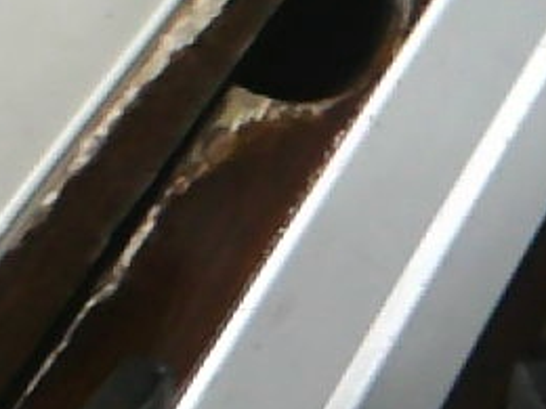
The white bar at pixel (463, 162) has a depth from the camera of 17 centimetres.
In this image, the depth of pixel (379, 74) is roughly 18 centimetres.
The distance from the camera to pixel (80, 372) is 16 centimetres.
Pixel (175, 292) is at a depth of 17 centimetres.
